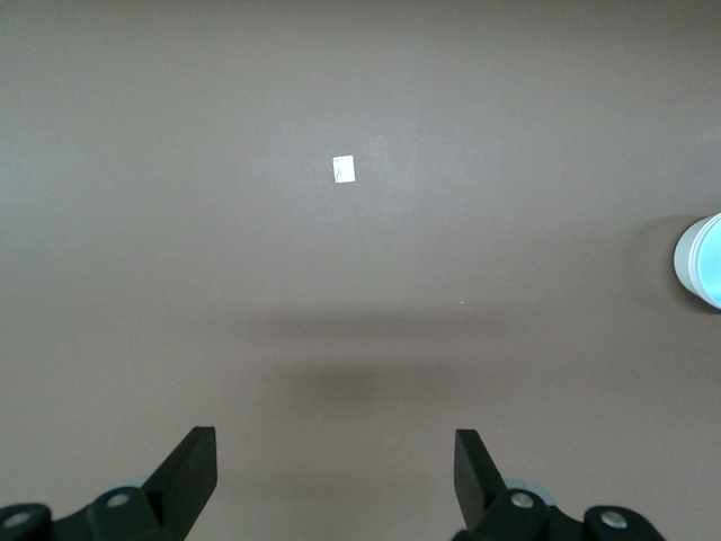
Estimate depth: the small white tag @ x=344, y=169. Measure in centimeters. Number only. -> 52.8
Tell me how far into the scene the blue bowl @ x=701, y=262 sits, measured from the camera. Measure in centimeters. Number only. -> 47.7
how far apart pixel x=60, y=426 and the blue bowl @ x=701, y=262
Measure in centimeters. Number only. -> 81.5
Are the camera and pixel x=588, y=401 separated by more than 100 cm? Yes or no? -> no
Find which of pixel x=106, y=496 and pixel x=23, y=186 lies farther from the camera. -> pixel x=23, y=186
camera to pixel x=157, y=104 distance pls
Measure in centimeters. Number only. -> 52.6
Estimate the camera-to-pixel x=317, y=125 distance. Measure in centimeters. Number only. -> 52.3
